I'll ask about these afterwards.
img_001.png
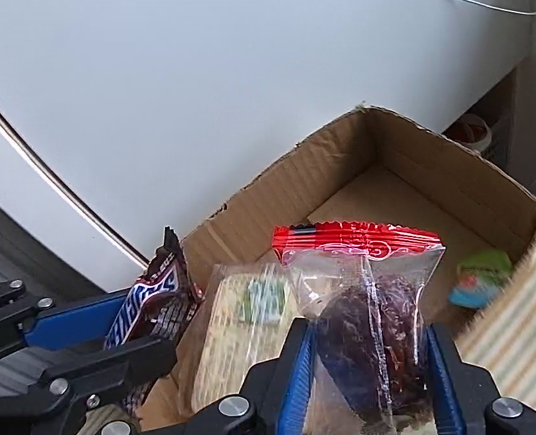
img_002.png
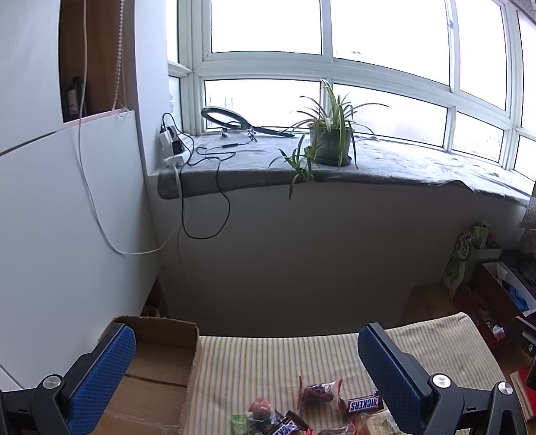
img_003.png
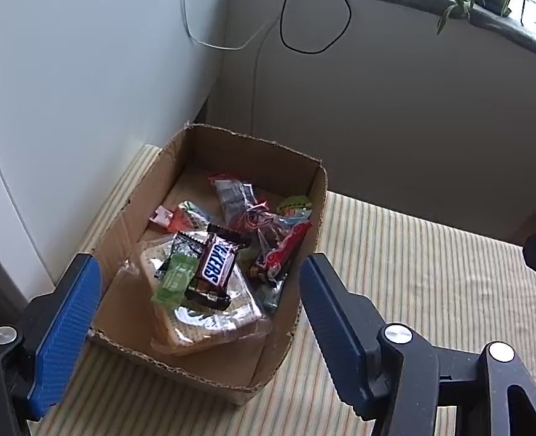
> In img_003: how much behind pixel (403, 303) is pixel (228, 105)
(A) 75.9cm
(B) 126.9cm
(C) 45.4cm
C
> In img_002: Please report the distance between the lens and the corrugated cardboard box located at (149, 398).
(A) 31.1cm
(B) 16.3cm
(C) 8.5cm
A
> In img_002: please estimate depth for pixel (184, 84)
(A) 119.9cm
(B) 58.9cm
A
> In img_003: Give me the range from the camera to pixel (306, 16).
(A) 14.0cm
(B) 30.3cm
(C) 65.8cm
C
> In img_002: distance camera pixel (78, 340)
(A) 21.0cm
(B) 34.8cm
B
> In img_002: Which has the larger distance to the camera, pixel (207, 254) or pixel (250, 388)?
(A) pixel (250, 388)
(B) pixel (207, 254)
B
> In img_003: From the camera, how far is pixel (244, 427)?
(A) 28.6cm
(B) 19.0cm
A
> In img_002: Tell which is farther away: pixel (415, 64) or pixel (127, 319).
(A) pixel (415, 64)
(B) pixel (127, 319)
A
